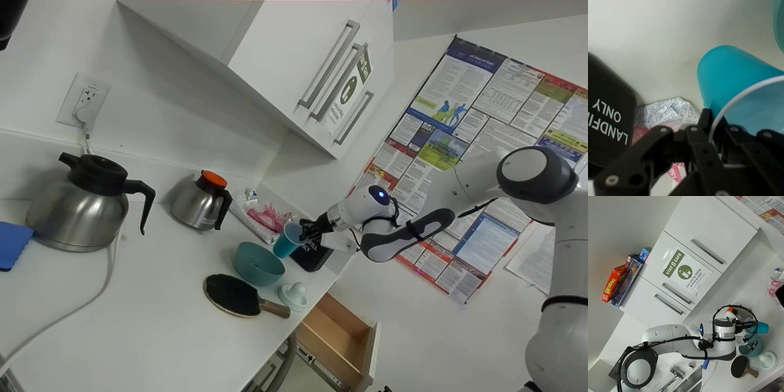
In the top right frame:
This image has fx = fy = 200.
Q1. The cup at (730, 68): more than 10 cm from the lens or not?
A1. yes

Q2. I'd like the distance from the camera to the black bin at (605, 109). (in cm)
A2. 32.3 cm.

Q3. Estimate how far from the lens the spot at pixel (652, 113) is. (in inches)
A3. 17.0 in from the camera.

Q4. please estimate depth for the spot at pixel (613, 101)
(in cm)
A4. I'd estimate 34.7 cm.

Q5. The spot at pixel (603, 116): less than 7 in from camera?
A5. no

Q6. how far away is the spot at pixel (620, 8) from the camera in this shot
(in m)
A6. Roughly 0.258 m.

